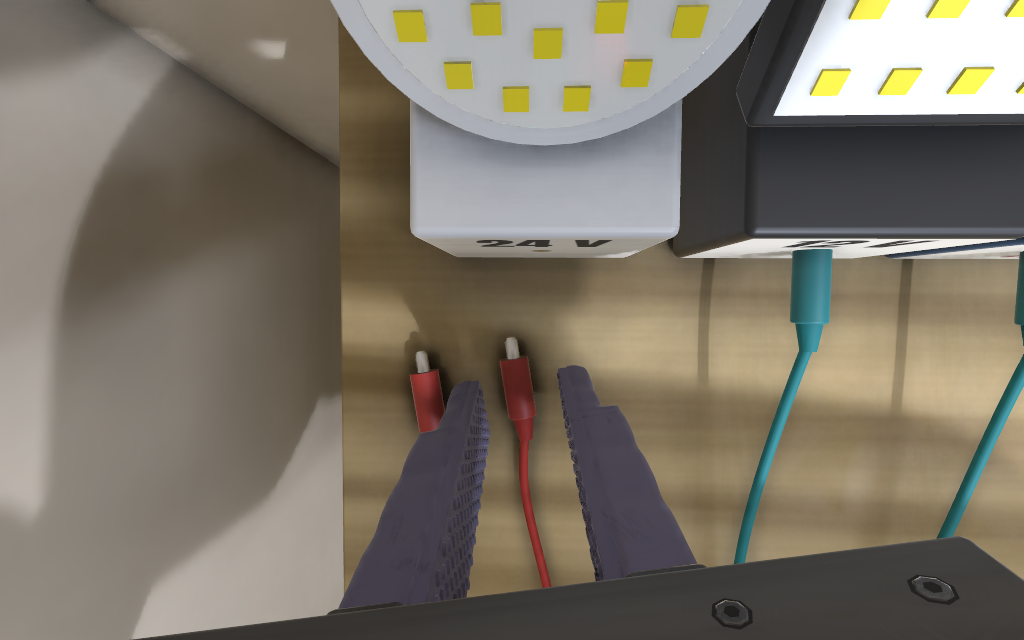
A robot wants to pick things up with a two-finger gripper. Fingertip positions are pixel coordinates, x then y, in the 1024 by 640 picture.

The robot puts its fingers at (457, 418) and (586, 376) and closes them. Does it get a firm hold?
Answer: Yes

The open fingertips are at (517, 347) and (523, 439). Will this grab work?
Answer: No

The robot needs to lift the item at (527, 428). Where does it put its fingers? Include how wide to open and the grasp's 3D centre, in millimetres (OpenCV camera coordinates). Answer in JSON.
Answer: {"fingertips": [[467, 427], [570, 440]], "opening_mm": 46, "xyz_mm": [3, 50, 226]}

